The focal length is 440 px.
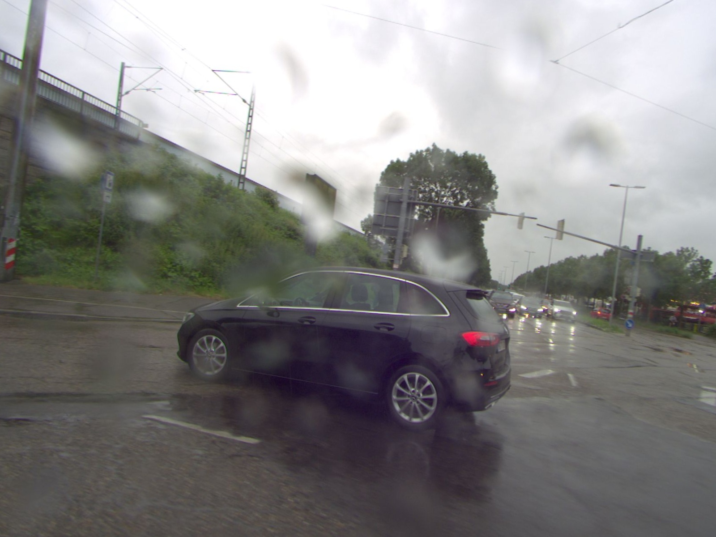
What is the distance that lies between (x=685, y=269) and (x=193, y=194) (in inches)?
1994

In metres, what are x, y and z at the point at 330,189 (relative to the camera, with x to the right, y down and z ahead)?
(-1.70, -4.72, 27.88)

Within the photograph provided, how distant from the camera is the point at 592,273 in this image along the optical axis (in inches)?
2392

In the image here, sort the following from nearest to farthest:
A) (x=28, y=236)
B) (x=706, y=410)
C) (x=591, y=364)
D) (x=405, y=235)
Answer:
(x=706, y=410), (x=591, y=364), (x=28, y=236), (x=405, y=235)

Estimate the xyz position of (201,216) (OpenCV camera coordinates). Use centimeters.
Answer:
(-671, -215, 1960)

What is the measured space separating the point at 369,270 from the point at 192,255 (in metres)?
23.2

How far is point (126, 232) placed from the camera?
1658 cm

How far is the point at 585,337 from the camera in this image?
20.7 m

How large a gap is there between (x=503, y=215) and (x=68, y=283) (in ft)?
63.3

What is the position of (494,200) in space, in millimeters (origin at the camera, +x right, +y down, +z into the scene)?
(12387, -5940, 39297)

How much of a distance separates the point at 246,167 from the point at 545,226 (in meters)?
20.3

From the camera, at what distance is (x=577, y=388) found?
24.3 ft

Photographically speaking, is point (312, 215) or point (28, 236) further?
point (312, 215)

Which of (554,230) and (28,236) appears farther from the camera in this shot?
(554,230)

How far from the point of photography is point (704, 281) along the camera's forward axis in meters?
48.1

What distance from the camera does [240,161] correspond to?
3158cm

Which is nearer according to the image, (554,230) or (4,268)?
(4,268)

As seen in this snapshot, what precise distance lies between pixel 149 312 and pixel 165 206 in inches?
335

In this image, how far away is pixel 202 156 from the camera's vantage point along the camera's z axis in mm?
69397

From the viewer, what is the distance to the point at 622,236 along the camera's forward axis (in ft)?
102

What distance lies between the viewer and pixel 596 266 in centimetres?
6059

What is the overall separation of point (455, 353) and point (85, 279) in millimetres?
13800

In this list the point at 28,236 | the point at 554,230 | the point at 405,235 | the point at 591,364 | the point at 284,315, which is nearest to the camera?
the point at 284,315
